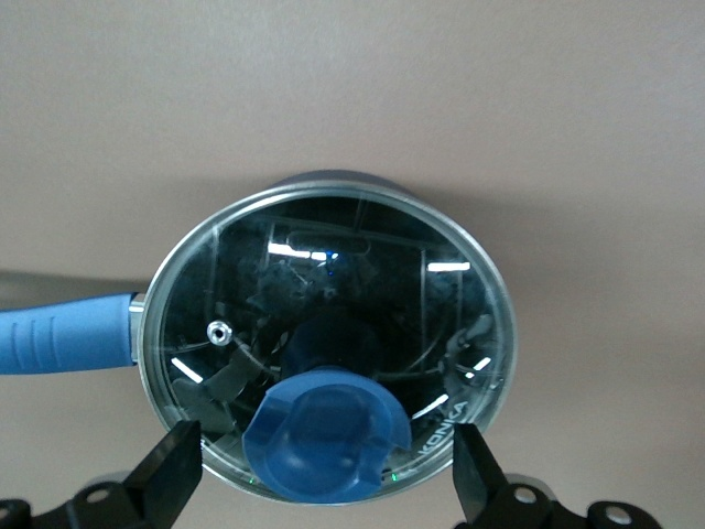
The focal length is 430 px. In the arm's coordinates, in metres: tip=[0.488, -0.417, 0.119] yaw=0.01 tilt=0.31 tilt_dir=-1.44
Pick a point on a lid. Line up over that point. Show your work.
Lid: pixel (331, 330)
Going straight down, the gripper lands at: (329, 430)
Gap right in the picture ~ 0.001 m
Gap up in the picture ~ 0.024 m
Picture right, in the arm's axes = (cos(yaw), sin(yaw)) = (cos(0.01), sin(0.01)) = (1.000, 0.010)
Picture up, in the arm's axes = (-sin(yaw), cos(yaw)) = (-0.010, 1.000)
Move = gap right * picture right + gap up * picture up = 0.001 * (1.000, 0.010) + 0.024 * (-0.010, 1.000) = (0.001, 0.024) m
Target = tip + move = (0.488, -0.417) + (0.001, 0.024) = (0.489, -0.393) m
Distance to move = sqrt(0.001**2 + 0.024**2) = 0.024 m
Lined up already (within 0.02 m)? 0.024 >= 0.02, so no
